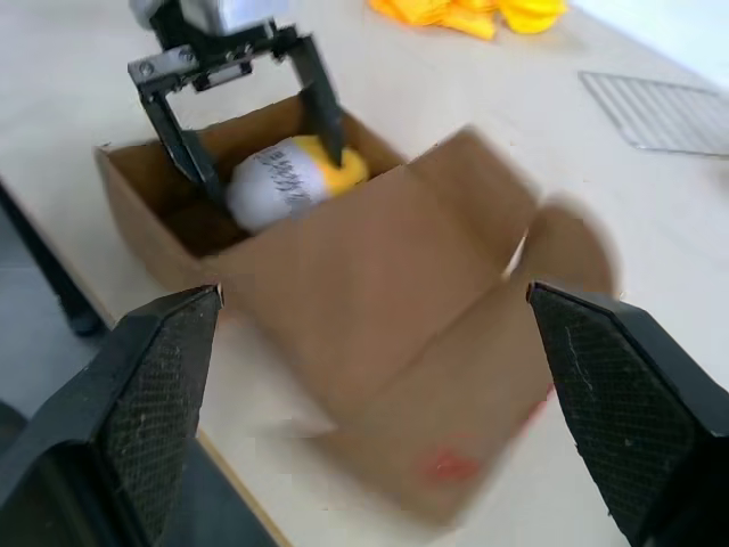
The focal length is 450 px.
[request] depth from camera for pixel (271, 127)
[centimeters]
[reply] 27.7 cm
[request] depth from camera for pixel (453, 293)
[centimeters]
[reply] 26.0 cm
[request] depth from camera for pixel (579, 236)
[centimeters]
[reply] 24.1 cm
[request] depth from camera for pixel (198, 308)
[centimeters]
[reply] 9.0 cm
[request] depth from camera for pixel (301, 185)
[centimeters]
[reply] 24.8 cm
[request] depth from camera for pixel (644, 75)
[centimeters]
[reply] 58.6 cm
